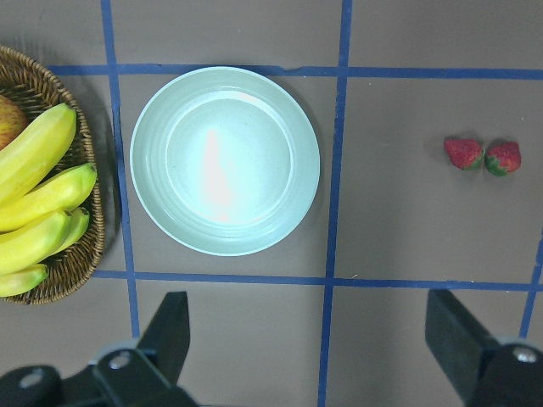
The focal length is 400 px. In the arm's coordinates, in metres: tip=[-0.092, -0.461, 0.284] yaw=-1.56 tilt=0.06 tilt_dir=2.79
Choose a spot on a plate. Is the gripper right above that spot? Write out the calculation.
Plate: pixel (225, 161)
Spot straight below the gripper: (300, 173)
Error right in the picture ≈ -0.081 m
Error up in the picture ≈ 0.013 m
Picture right, in the arm's axes = (cos(yaw), sin(yaw)) = (cos(-1.56), sin(-1.56)) = (0.011, -1.000)
Picture up, in the arm's axes = (-sin(yaw), cos(yaw)) = (1.000, 0.011)
Move = error right × picture right + error up × picture up = -0.081 × (0.011, -1.000) + 0.013 × (1.000, 0.011) = (0.012, 0.081) m
Goal = tip + move = (-0.092, -0.461) + (0.012, 0.081) = (-0.080, -0.380) m
Length of the move = √(0.012² + 0.081²) = 0.082 m
Lined up (within 0.02 m)? 0.082 ≥ 0.02, so no
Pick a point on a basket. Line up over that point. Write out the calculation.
Basket: pixel (30, 85)
Spot straight below the gripper: (300, 173)
Error right in the picture ≈ -0.276 m
Error up in the picture ≈ 0.095 m
Picture right, in the arm's axes = (cos(yaw), sin(yaw)) = (cos(-1.56), sin(-1.56)) = (0.011, -1.000)
Picture up, in the arm's axes = (-sin(yaw), cos(yaw)) = (1.000, 0.011)
Move = error right × picture right + error up × picture up = -0.276 × (0.011, -1.000) + 0.095 × (1.000, 0.011) = (0.092, 0.277) m
Goal = tip + move = (-0.092, -0.461) + (0.092, 0.277) = (0.000, -0.184) m
Length of the move = √(0.092² + 0.277²) = 0.292 m
Lined up before moving (within 0.02 m)? 0.292 ≥ 0.02, so no
